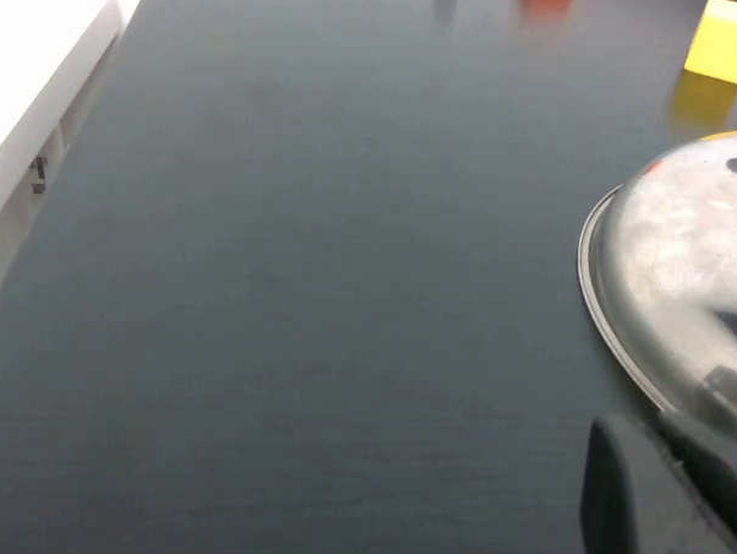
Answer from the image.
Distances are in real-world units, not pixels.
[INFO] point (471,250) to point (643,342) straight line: 7.8 cm
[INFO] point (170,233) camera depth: 30.1 cm
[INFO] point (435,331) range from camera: 27.5 cm
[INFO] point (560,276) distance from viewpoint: 30.7 cm
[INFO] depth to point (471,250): 31.4 cm
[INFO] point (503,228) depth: 32.9 cm
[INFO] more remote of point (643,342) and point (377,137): point (377,137)
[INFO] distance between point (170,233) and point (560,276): 16.1 cm
